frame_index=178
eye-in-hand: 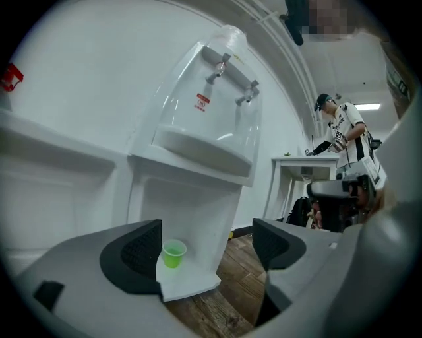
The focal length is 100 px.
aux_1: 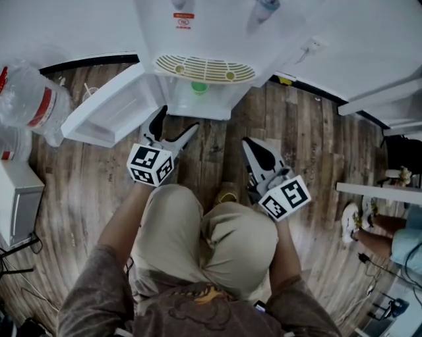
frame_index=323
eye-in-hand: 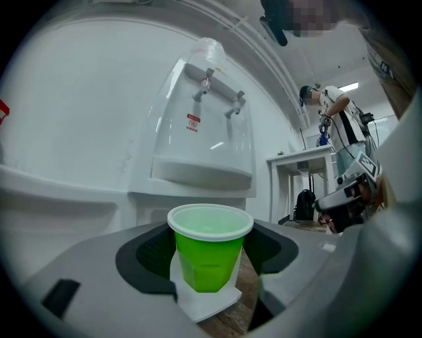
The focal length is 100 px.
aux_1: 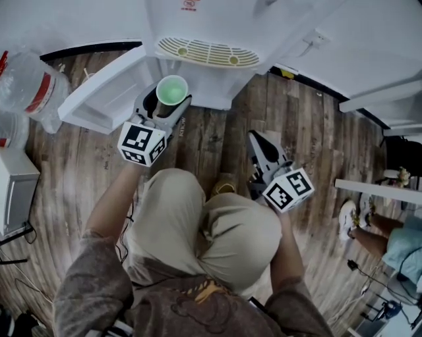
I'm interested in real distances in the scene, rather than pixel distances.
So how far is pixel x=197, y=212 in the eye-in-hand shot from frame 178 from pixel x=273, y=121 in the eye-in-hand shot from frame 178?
It's about 121.7 centimetres.
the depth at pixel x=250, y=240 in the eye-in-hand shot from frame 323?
About 8.4 centimetres.
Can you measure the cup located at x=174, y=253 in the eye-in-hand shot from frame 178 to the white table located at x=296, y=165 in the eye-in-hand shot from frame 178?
It's about 104.2 centimetres.
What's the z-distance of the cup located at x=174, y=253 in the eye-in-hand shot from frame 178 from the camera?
Somewhere near 23.7 centimetres.
